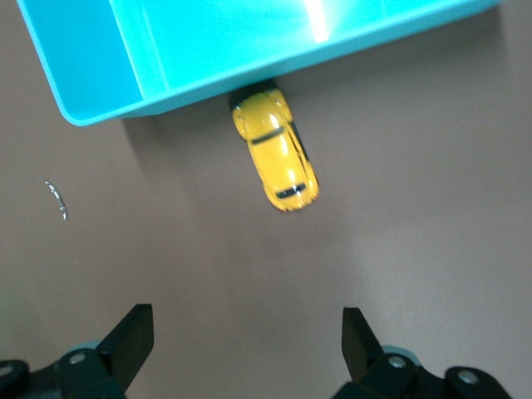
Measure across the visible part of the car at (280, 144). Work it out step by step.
Real span ~ 4.3 cm
Edge pixels: (251, 156), (299, 137)
Apparent span = sqrt((299 - 251)**2 + (156 - 137)**2) = 52 px
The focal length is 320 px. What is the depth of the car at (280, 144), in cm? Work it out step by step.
Distance = focal length * real span / apparent span = 320 * 4.3 / 52 = 26.5 cm
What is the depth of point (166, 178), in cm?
31.4
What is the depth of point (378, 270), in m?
0.311
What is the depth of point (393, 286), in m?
0.313
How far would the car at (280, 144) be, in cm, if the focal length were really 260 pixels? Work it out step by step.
Distance = focal length * real span / apparent span = 260 * 4.3 / 52 = 21.5 cm
